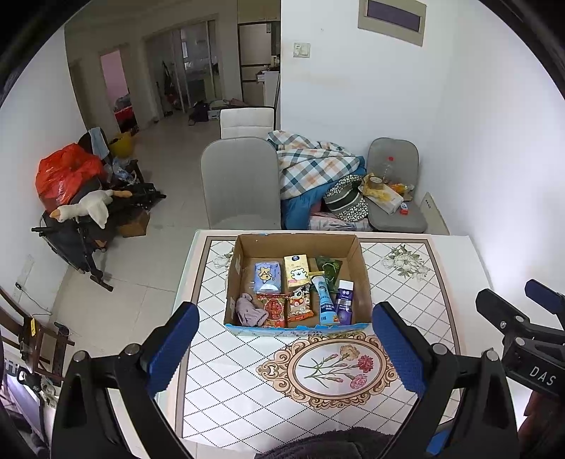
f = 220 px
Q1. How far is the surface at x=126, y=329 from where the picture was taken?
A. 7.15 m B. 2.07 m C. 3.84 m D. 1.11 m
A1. D

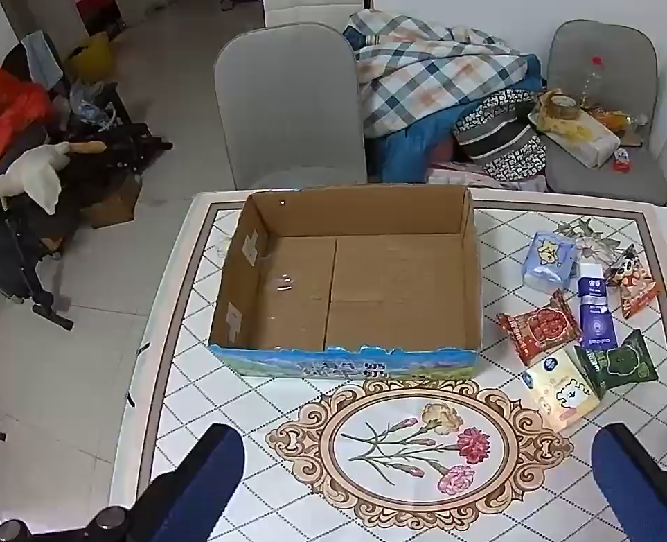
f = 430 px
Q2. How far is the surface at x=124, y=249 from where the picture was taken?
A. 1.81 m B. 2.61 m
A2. A

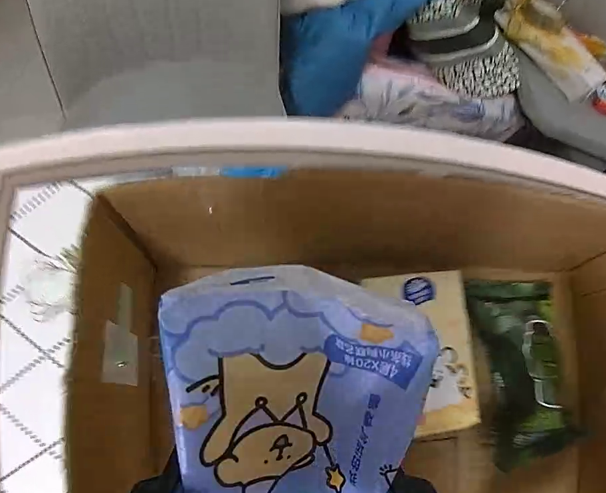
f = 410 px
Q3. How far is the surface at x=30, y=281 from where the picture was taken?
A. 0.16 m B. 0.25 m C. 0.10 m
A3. B

